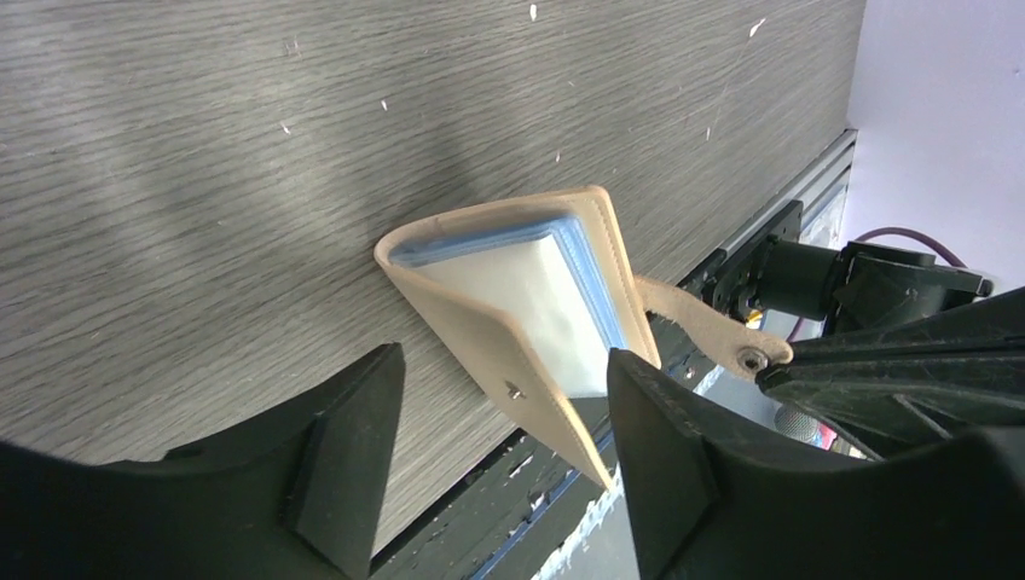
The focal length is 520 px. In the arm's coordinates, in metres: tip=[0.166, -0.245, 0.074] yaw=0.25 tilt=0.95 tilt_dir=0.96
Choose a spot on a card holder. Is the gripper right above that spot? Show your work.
Card holder: pixel (484, 338)
Where the gripper would land: (377, 305)
Offset right in the image ≈ 0.011 m
Offset up in the image ≈ -0.004 m
Image right, in the arm's axes = (cos(yaw), sin(yaw)) = (cos(0.25), sin(0.25)) = (0.969, 0.247)
Image up, in the arm's axes = (-sin(yaw), cos(yaw)) = (-0.247, 0.969)
Move = offset right × image right + offset up × image up = 0.011 × (0.969, 0.247) + (-0.004) × (-0.247, 0.969) = (0.012, -0.001) m
Target = tip + move = (0.166, -0.245) + (0.012, -0.001) = (0.178, -0.246) m
Distance to move = √(0.012² + (-0.001)²) = 0.012 m
Lined up (within 0.02 m)? 0.012 < 0.02, so yes
